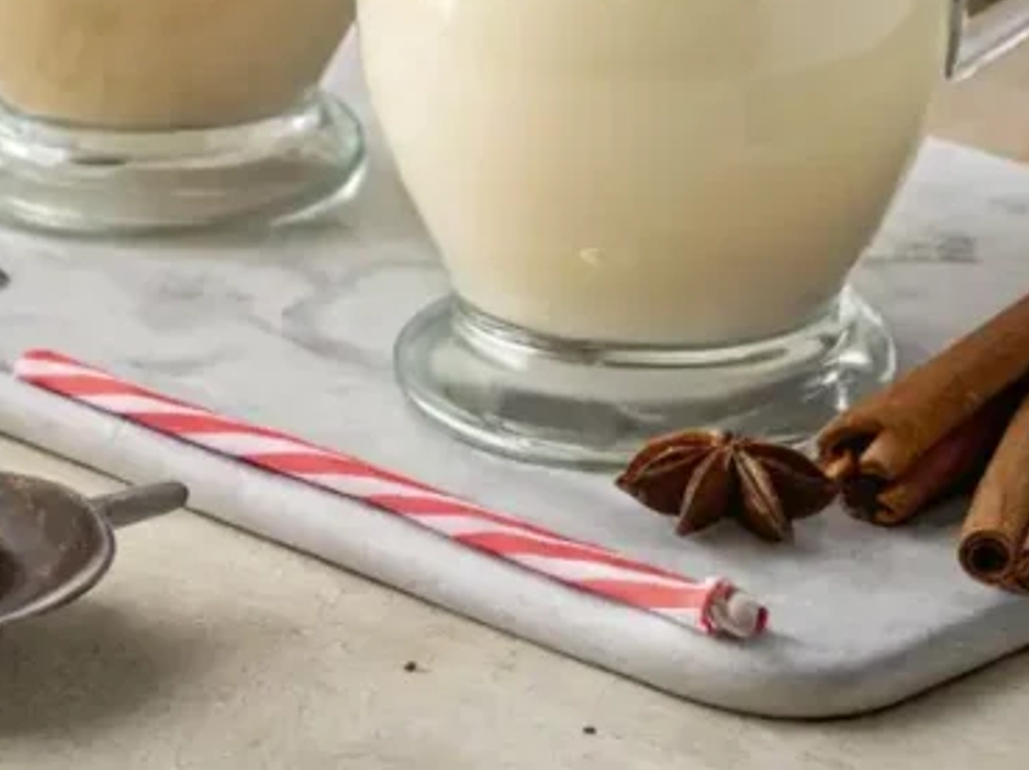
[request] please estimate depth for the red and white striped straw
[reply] Roughly 94.4 cm from the viewpoint.
